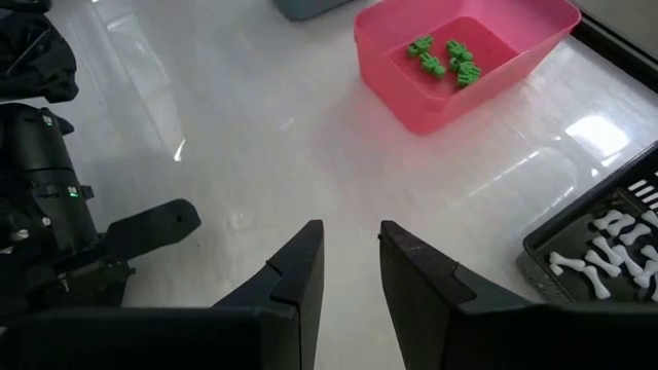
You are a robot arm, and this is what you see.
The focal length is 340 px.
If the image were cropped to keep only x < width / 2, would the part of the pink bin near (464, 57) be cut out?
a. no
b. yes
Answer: b
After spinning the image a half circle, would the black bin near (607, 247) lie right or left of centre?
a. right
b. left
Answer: b
